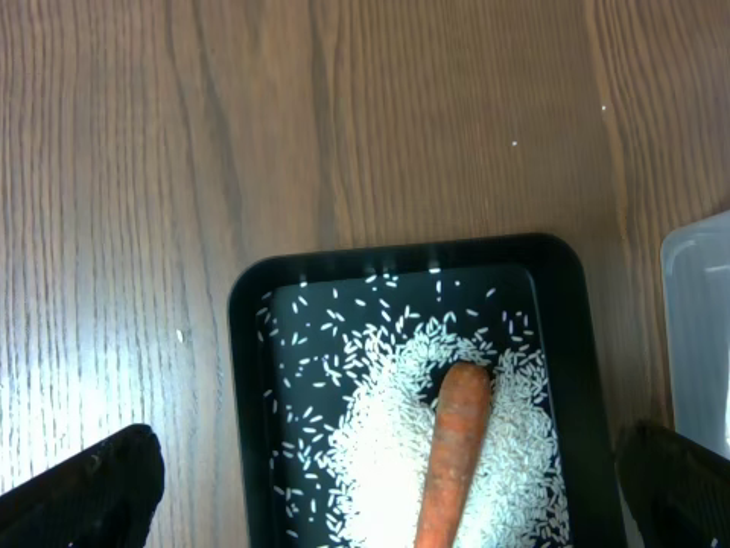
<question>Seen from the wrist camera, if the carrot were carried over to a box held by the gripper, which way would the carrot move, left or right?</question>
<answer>left</answer>
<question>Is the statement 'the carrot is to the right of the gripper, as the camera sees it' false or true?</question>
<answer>true</answer>
